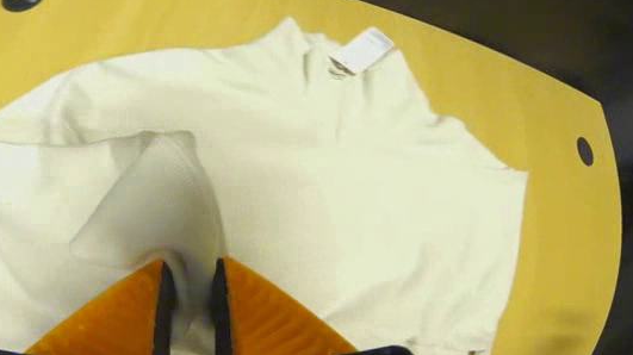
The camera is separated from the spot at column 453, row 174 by 36.1 cm.
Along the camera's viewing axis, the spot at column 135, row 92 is 29.6 cm out.
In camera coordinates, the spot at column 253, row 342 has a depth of 9.8 cm.
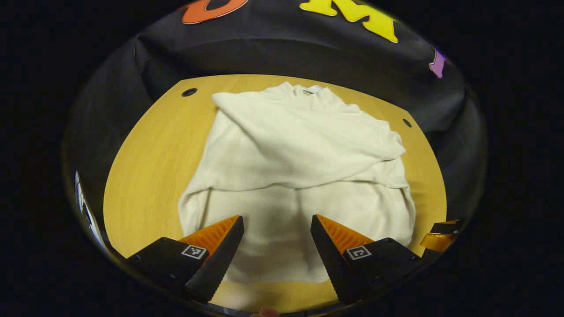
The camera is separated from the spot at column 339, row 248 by 7.2 cm.
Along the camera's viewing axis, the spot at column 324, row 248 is 9.2 cm out.
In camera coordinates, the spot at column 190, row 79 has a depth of 40.0 cm.
